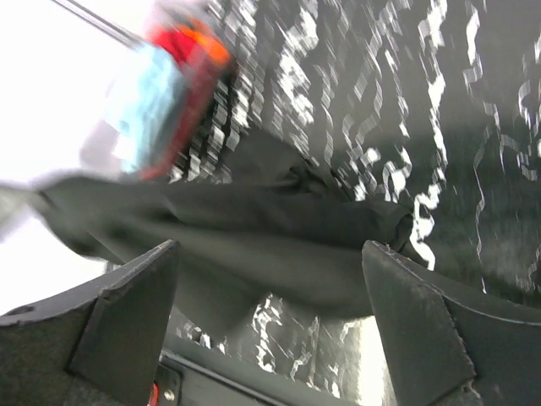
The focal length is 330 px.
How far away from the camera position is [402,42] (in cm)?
41.5

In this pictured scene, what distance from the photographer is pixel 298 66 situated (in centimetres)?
51.6

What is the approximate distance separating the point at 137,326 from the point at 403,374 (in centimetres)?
8.6

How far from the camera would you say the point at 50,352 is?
0.209 ft

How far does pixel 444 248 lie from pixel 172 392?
18.57 inches

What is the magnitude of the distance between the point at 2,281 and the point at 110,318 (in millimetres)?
798

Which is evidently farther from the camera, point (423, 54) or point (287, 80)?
point (287, 80)

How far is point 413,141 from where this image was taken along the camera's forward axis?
0.38 meters

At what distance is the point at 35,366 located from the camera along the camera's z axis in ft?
0.20

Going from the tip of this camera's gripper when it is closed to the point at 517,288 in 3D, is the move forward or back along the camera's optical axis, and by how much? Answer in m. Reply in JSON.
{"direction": "forward", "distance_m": 0.147}

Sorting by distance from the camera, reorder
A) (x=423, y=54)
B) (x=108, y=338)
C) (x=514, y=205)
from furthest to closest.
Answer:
(x=423, y=54), (x=514, y=205), (x=108, y=338)

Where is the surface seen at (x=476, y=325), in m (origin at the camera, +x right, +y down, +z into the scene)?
(0.041, 0.024, 0.067)

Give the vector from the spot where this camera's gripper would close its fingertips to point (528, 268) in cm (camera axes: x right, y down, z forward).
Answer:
(23.1, 3.6, 14.5)

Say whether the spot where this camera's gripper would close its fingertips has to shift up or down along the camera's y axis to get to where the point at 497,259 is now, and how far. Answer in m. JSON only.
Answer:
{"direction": "down", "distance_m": 0.030}

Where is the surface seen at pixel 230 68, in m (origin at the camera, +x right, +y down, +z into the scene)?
(-0.082, -0.260, 0.624)

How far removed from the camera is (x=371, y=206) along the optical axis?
38.4cm

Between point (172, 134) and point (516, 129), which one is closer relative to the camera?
point (516, 129)

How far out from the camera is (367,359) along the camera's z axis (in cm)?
36.6

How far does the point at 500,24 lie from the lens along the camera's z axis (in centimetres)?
34.8

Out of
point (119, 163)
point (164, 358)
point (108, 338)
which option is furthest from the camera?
point (119, 163)

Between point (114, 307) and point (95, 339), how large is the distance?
0.035 feet

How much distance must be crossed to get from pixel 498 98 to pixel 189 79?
0.46 metres

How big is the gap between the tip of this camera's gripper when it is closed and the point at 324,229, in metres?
0.21

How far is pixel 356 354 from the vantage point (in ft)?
1.23

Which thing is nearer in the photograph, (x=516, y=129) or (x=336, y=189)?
(x=516, y=129)

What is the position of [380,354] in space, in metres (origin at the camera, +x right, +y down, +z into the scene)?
(0.117, 0.162, 0.359)

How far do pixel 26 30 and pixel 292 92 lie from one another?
0.64 meters
